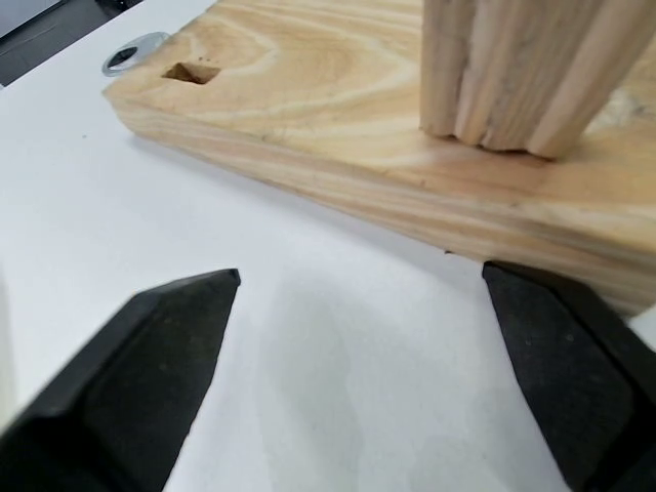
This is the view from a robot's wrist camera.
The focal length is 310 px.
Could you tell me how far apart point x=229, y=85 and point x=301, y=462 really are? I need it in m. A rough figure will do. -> 0.15
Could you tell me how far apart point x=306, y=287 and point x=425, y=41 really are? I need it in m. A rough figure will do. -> 0.08
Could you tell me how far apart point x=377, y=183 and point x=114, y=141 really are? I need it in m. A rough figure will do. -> 0.20
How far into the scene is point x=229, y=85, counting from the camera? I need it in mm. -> 136
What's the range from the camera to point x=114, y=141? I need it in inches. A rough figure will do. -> 8
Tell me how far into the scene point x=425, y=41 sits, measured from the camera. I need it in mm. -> 72
